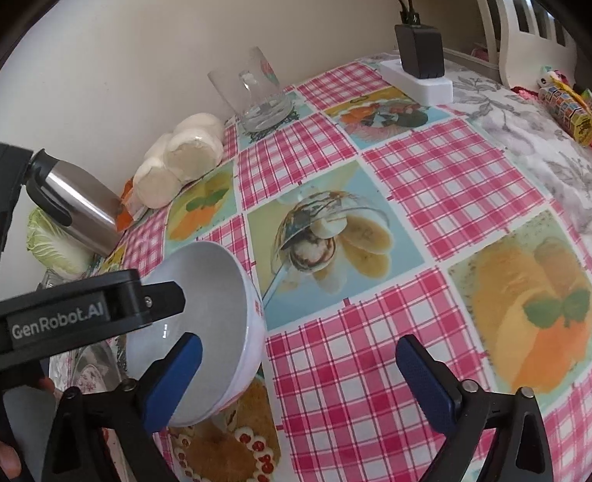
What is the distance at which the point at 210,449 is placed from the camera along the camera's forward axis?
115mm

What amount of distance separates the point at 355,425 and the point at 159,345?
0.14 meters

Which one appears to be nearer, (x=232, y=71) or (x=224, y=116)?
(x=232, y=71)

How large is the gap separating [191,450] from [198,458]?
1.0 cm

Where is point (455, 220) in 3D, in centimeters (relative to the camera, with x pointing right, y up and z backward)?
(10.8, 1.6, -13.5)

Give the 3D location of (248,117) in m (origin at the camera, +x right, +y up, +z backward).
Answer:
(-0.068, 0.182, -0.311)

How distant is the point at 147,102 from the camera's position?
35.7 cm

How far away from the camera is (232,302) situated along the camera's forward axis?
13.8cm

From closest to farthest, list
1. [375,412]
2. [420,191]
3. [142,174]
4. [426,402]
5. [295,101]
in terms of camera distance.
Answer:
[426,402] → [375,412] → [420,191] → [142,174] → [295,101]

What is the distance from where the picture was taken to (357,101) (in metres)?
0.26

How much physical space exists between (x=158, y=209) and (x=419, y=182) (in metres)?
0.36

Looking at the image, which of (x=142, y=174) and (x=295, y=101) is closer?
(x=142, y=174)

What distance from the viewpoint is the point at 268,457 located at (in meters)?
0.10

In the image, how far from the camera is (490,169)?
14.0 cm

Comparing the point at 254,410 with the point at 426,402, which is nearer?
the point at 426,402

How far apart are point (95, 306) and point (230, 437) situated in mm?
129

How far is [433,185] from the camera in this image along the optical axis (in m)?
0.16

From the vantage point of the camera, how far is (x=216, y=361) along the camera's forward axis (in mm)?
127

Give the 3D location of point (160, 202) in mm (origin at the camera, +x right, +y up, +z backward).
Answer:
(-202, 62, -312)

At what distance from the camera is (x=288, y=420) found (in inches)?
4.46

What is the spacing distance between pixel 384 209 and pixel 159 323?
0.19 meters

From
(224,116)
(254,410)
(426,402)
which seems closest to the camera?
(426,402)

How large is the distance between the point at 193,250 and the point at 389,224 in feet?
0.44
